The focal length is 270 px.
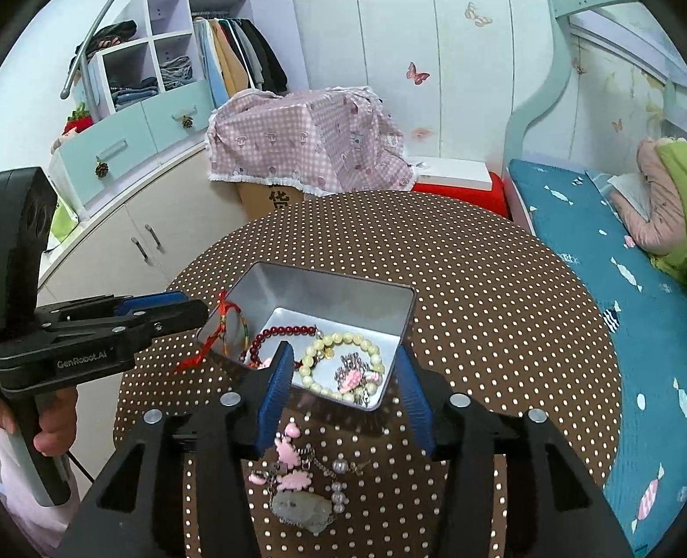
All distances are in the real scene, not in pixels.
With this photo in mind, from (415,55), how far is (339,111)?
612 millimetres

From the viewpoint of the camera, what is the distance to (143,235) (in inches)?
29.16

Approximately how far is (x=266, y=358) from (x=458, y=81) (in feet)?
4.937

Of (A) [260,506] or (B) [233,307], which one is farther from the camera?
(B) [233,307]

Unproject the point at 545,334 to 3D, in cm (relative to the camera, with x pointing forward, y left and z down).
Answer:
(20.6, -19.6, 5.3)

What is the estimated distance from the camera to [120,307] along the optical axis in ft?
0.458

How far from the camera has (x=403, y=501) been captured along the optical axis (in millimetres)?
135

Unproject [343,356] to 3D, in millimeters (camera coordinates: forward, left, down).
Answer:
(226, 0, 67)

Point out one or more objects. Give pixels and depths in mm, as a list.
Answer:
- tin [327, 298]: 233 mm
- tabletop [476, 302]: 250 mm

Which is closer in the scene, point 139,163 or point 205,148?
point 139,163

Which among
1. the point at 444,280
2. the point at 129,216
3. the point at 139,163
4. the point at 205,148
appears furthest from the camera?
the point at 205,148

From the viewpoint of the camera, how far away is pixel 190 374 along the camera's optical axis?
0.758 ft

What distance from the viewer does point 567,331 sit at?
0.199 metres

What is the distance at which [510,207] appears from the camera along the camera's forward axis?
111.1 centimetres

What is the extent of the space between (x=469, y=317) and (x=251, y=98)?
4.318 ft

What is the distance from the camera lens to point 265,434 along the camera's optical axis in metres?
0.068

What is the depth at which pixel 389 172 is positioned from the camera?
4.005ft

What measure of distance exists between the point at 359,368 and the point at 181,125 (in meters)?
1.172
